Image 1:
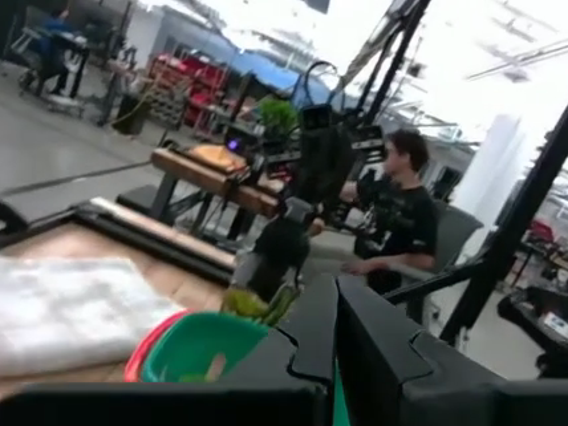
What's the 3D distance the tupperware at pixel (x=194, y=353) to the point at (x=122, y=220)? 0.45 m.
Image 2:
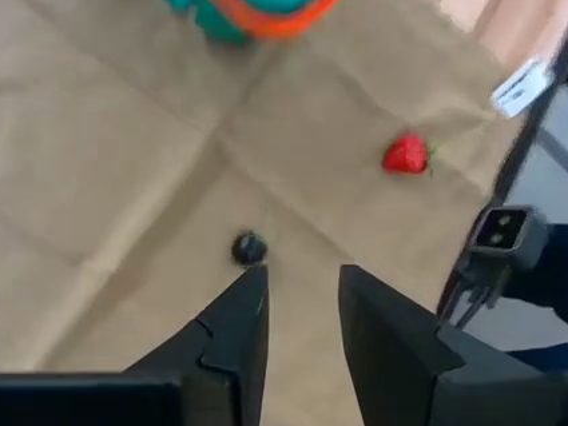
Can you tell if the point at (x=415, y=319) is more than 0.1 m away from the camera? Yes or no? No.
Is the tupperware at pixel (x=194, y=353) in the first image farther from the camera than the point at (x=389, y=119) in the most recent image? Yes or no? Yes.
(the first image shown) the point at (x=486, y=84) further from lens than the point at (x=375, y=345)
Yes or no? Yes.
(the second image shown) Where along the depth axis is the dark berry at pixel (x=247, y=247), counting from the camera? 0.30 m.
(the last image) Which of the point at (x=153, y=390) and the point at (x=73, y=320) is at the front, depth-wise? The point at (x=153, y=390).
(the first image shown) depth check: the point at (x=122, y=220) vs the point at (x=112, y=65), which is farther The point at (x=112, y=65).
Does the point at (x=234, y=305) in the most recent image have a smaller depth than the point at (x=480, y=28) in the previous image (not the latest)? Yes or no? Yes.
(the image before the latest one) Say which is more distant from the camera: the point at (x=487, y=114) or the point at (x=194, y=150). The point at (x=487, y=114).
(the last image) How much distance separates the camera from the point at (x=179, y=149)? 0.29 m.
